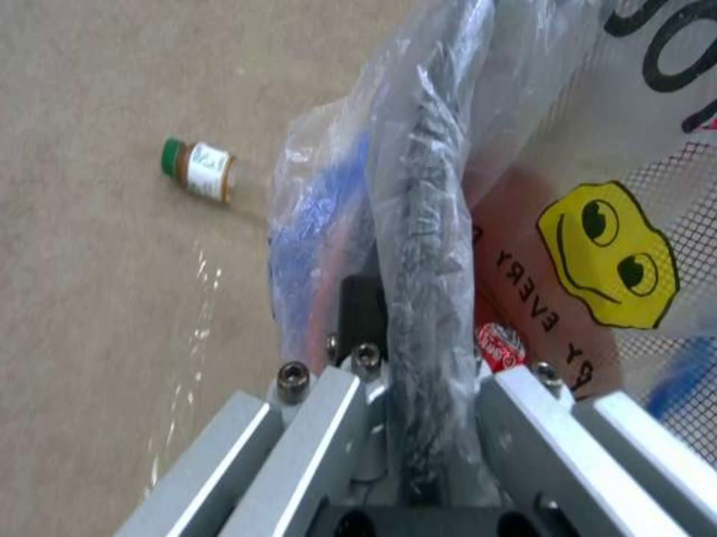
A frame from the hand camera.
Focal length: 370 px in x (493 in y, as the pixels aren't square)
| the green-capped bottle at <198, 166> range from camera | 47.8 centimeters. |
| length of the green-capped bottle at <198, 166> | 9.8 centimeters. |
